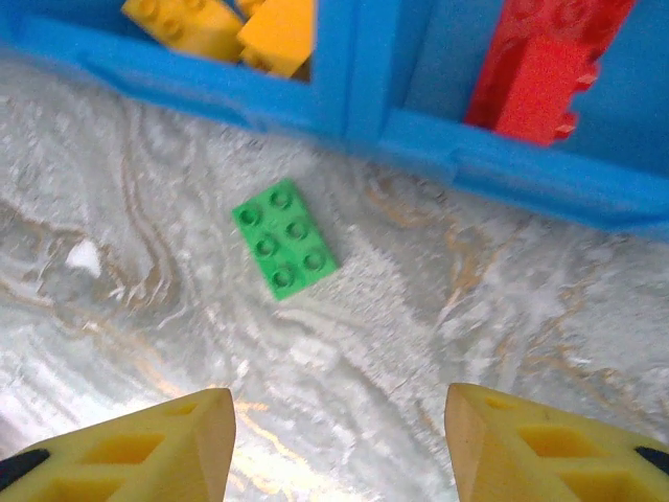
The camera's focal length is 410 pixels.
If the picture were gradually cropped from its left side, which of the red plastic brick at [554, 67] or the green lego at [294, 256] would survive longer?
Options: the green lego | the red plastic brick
the red plastic brick
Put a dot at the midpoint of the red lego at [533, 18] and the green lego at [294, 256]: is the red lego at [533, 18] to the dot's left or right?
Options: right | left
right
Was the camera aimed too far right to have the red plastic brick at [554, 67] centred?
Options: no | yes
no
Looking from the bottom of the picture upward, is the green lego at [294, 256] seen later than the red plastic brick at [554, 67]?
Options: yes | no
no
